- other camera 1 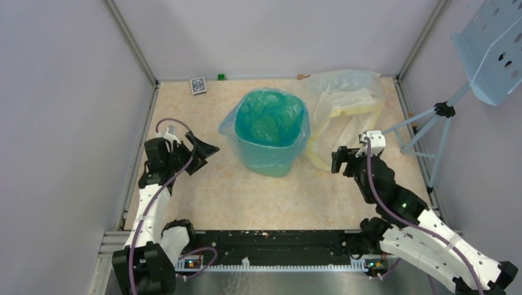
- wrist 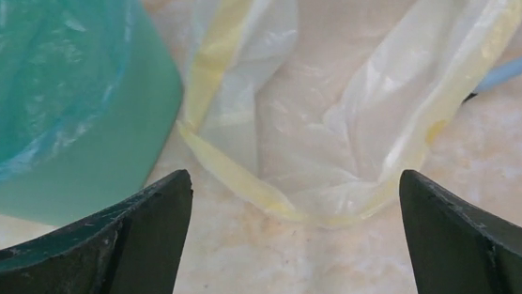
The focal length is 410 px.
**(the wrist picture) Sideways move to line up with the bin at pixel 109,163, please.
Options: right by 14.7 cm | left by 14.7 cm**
left by 14.7 cm

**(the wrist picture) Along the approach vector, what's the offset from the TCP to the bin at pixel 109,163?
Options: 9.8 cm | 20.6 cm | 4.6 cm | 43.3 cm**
9.8 cm

